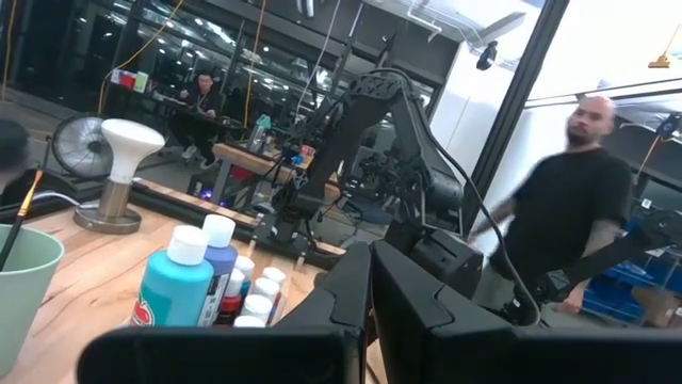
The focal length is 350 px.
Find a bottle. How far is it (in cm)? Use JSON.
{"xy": [178, 273], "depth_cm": 25.9}
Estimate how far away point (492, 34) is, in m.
3.64
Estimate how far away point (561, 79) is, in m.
3.37
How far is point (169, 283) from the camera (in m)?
0.26
